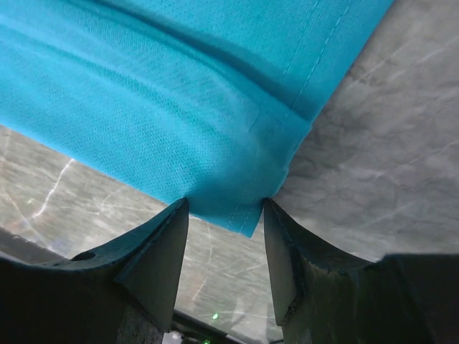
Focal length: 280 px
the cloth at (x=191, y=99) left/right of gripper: left
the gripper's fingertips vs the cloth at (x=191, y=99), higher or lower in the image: lower
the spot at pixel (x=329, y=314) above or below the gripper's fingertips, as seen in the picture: below
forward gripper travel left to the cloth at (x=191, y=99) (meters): 0.011
